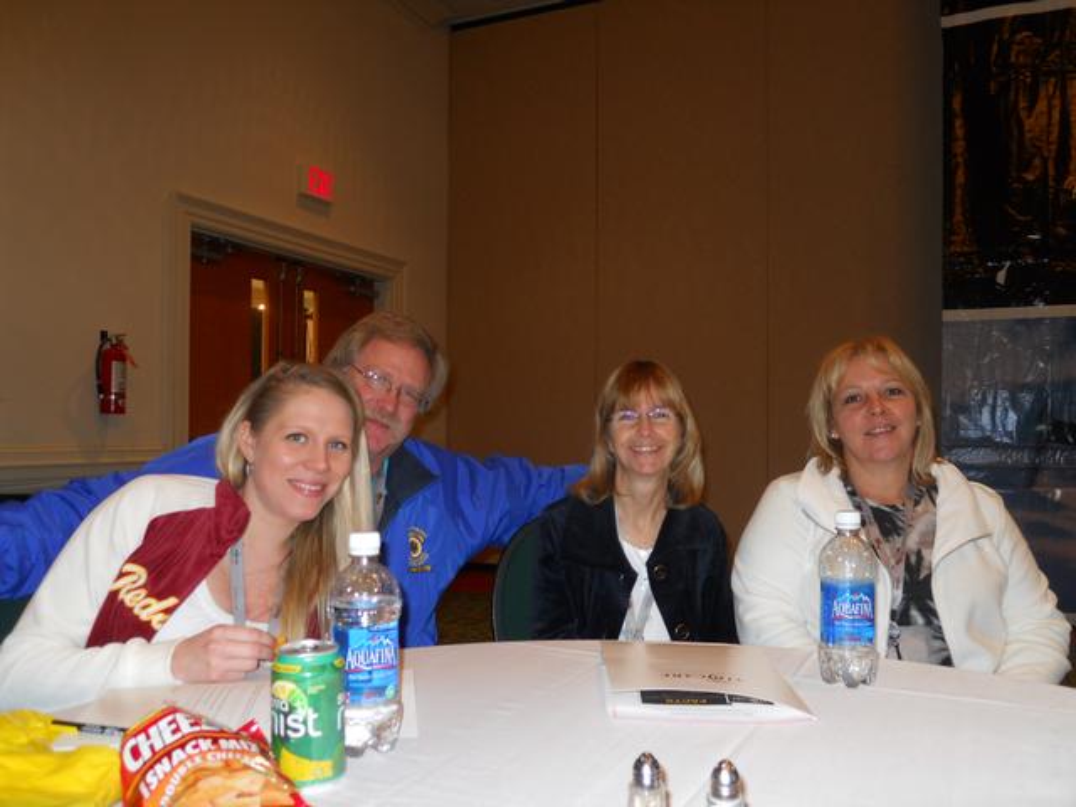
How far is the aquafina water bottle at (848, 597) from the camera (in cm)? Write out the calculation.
Edge pixels: (849, 509), (848, 687)
Actual size ~ 30.8 cm
Size in pixels = sqrt((849 - 848)**2 + (687 - 509)**2) = 178 px
Focal length ~ 810 px
Depth = focal length * actual size / size in pixels = 810 * 30.8 / 178 = 140.2 cm
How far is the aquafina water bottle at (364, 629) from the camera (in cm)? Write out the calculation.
Edge pixels: (360, 531), (363, 752)
Actual size ~ 29.5 cm
Size in pixels = sqrt((363 - 360)**2 + (752 - 531)**2) = 221 px
Depth = focal length * actual size / size in pixels = 810 * 29.5 / 221 = 108.1 cm
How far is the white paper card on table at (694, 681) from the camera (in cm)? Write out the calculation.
Edge pixels: (605, 693), (805, 701)
Actual size ~ 31.7 cm
Size in pixels = sqrt((805 - 605)**2 + (701 - 693)**2) = 200 px
Depth = focal length * actual size / size in pixels = 810 * 31.7 / 200 = 128.4 cm
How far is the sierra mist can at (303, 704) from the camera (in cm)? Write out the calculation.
Edge pixels: (305, 640), (309, 787)
Actual size ~ 16.9 cm
Size in pixels = sqrt((309 - 305)**2 + (787 - 640)**2) = 147 px
Depth = focal length * actual size / size in pixels = 810 * 16.9 / 147 = 93.1 cm
